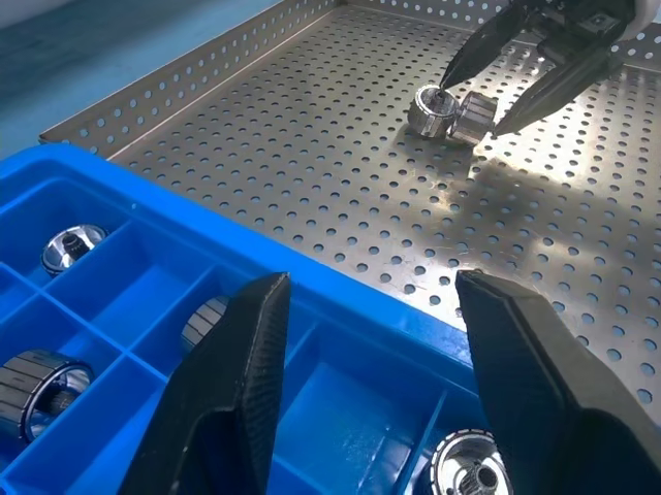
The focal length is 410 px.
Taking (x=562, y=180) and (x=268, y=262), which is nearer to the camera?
(x=268, y=262)

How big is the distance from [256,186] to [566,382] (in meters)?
0.241

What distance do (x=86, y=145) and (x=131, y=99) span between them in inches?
2.00

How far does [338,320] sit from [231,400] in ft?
0.319

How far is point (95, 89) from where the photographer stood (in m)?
0.361

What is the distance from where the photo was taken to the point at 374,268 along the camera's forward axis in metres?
0.231

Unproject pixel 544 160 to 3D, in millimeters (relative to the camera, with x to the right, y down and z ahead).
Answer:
(160, -67, 299)

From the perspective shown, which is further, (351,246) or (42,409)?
(351,246)

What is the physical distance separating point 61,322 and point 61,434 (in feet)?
0.192

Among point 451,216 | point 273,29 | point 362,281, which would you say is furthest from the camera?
point 273,29

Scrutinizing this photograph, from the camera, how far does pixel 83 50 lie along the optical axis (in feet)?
1.338

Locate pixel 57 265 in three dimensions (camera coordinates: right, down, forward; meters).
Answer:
(-0.137, 0.008, 0.199)

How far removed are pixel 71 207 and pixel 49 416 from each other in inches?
4.50

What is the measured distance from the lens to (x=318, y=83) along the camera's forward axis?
14.47 inches

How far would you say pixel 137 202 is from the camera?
187 mm

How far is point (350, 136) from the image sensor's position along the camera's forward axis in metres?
0.313

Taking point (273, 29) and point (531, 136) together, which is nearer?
point (531, 136)

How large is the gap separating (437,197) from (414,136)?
70mm

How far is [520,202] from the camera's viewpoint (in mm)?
265

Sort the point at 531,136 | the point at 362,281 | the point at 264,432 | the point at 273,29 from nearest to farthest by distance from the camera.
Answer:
the point at 264,432, the point at 362,281, the point at 531,136, the point at 273,29

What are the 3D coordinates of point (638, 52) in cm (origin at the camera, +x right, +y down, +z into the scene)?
(29.9, -19.3, 38.6)

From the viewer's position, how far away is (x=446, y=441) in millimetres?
145

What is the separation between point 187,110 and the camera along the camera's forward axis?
34.2cm
